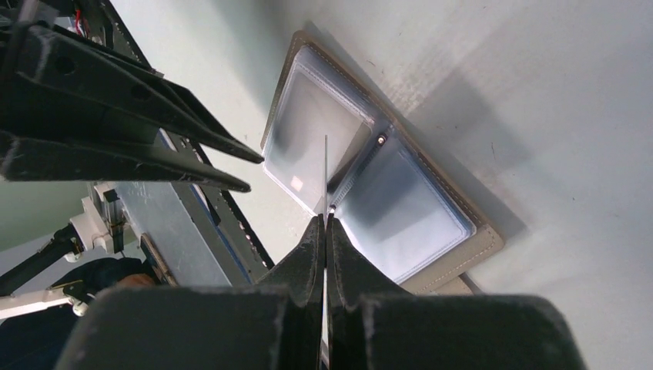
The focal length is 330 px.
how far is pixel 187,44 from pixel 270,14 in real life
(Unit: millimeters) Return JSON.
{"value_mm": 128}

What's the as-the-crow-flies distance from pixel 195,169 to pixel 383,38 in millimeters? Return JSON.
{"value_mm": 131}

More than 75 mm between the camera and pixel 490,237? Return JSON.
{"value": true}

What is the depth value of pixel 152,142 in millimeters? Return JSON.
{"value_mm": 211}

Which one is deeper in the image, pixel 383,38 or pixel 195,169? Return JSON.
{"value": "pixel 195,169"}

